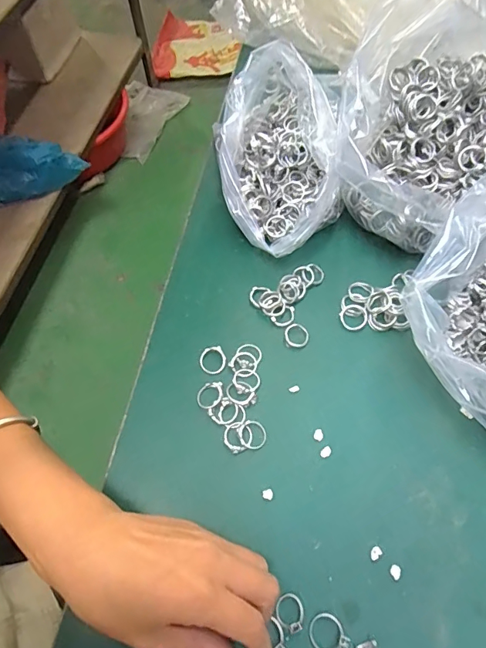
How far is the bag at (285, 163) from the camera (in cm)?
39.8
